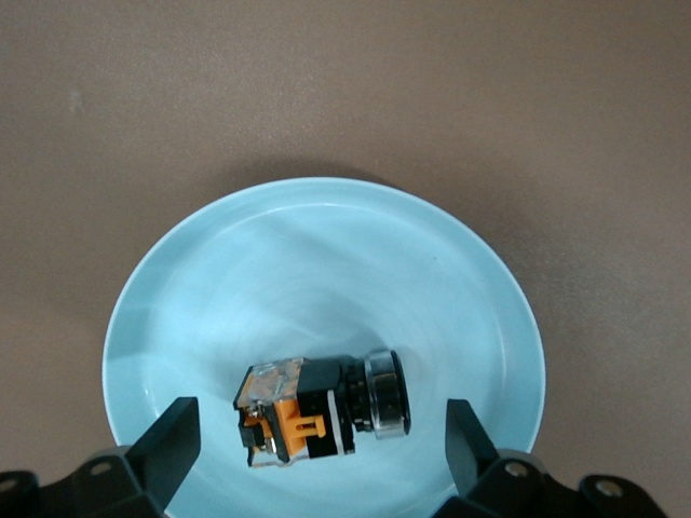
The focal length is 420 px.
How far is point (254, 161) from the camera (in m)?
0.173
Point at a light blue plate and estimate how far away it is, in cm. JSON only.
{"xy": [306, 267], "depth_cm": 17.9}
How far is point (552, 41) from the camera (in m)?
0.162
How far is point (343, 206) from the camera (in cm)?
17.0
